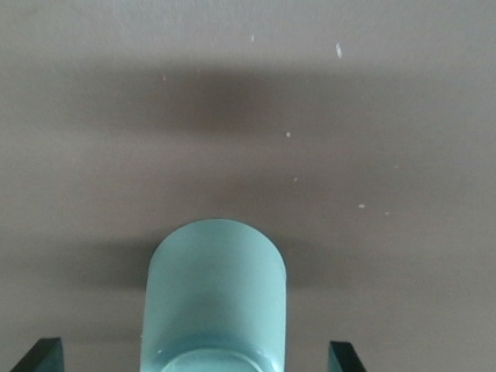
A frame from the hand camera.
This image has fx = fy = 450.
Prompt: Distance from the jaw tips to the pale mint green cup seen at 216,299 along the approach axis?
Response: 2.2 cm

